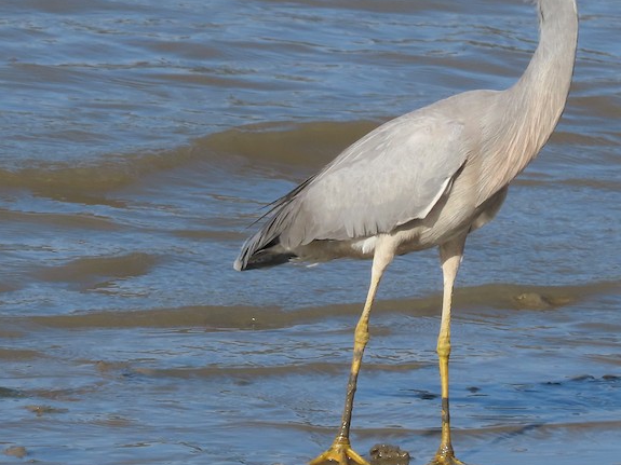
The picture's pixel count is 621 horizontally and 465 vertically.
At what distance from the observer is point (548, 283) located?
732 inches

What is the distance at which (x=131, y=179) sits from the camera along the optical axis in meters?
21.4

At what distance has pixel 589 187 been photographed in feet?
72.6

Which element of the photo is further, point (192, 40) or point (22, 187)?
point (192, 40)

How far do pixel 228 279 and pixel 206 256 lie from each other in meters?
0.84

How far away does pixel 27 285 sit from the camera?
1792 centimetres

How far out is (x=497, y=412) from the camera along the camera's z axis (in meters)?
14.7

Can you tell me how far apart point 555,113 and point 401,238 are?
0.85m

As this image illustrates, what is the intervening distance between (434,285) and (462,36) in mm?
9108

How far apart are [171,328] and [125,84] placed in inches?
301

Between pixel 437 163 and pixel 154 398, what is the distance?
155 cm

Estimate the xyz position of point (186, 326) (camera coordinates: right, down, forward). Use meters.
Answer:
(-0.57, 0.43, 17.03)

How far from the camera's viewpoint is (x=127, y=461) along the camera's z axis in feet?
42.5

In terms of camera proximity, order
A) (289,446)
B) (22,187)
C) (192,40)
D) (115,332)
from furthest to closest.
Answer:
(192,40), (22,187), (115,332), (289,446)

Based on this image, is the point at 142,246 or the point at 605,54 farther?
the point at 605,54

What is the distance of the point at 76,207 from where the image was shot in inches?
808

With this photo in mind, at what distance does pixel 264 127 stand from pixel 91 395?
871 cm

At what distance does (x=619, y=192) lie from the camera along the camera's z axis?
2193cm

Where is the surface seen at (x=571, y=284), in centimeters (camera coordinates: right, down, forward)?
(131, 26, 1854)

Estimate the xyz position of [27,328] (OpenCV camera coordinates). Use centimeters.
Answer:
(-127, 43, 1666)

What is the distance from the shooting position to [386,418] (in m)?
14.6

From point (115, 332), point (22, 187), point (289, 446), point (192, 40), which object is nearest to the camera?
point (289, 446)

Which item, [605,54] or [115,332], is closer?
[115,332]
